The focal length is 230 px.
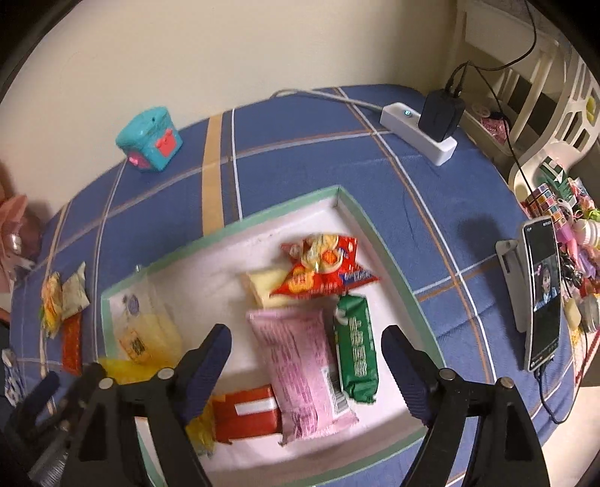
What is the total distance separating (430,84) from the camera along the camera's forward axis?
345 millimetres

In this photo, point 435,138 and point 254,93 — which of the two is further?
point 254,93

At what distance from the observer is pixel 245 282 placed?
208mm

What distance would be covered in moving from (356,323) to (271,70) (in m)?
0.409

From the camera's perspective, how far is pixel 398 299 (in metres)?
0.181

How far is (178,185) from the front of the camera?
10.44 inches

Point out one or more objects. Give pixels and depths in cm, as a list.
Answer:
- green packet (356, 348): 13.8 cm
- red crisp bag (323, 270): 15.7 cm
- pink packet (300, 360): 13.9 cm

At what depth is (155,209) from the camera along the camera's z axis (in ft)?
0.833

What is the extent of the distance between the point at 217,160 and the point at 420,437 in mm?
376

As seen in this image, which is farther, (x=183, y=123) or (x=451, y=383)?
(x=183, y=123)

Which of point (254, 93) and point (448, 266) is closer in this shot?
point (448, 266)

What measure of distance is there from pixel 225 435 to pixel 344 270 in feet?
0.522

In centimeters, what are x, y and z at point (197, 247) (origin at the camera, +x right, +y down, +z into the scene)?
(-10.1, -1.5, 20.3)

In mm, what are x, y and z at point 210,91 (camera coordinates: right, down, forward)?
(-161, -298, 292)

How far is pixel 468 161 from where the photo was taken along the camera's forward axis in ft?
0.841

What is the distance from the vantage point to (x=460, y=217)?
0.724 feet

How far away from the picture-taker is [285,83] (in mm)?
319

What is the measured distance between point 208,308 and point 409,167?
28.1 cm
